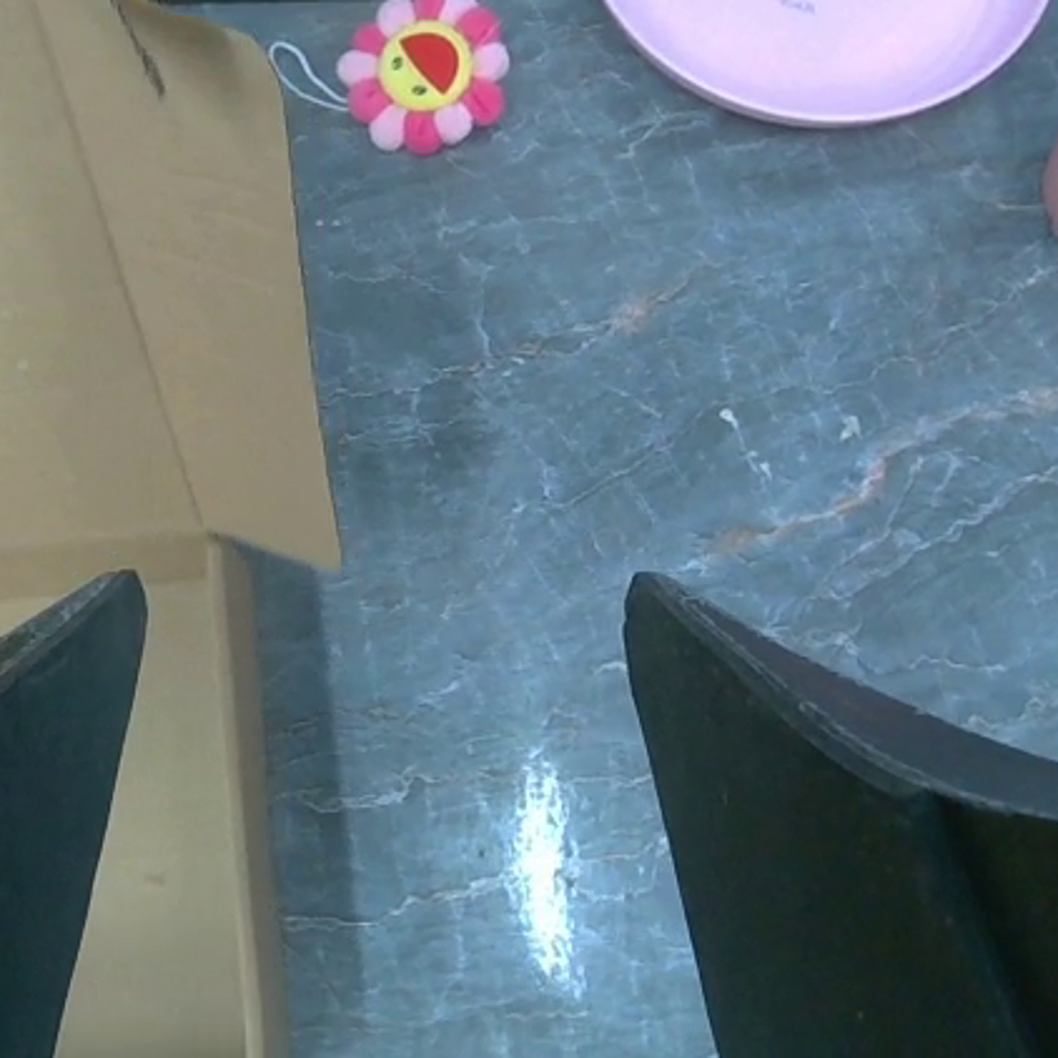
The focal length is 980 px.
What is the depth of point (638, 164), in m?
0.413
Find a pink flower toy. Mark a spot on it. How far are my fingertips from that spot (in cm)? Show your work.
Where the fingertips would meet: at (381, 596), depth ≈ 14.9 cm
Pink flower toy: at (424, 68), depth ≈ 40.8 cm
Ahead = object depth − fingertip depth = 40.8 − 14.9 = 25.9 cm
Right of the fingertips ≈ 1.5 cm
Down from the fingertips ≈ -18.3 cm
Straight-line distance = √(ahead² + right² + down²) = √(25.9² + 1.5² + (-18.3)²) = 31.7 cm
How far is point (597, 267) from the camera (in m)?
0.402
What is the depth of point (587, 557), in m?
0.373
